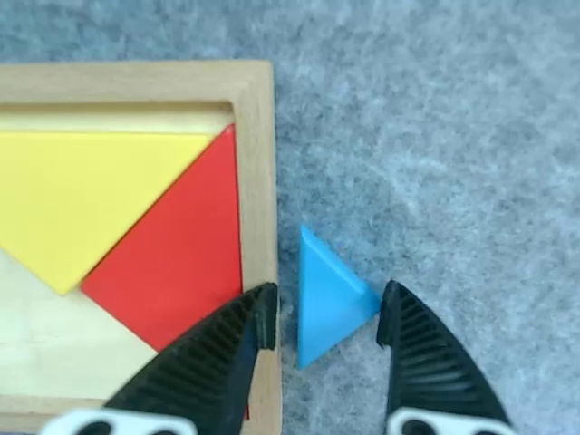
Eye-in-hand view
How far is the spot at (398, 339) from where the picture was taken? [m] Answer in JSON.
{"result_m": 0.096}
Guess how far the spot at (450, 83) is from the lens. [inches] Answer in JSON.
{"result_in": 4.2}
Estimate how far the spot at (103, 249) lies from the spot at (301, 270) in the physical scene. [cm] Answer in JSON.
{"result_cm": 5.5}
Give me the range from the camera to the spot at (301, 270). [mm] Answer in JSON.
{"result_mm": 116}
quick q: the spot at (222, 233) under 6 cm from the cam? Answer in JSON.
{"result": false}
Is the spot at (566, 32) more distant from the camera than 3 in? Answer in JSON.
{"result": true}
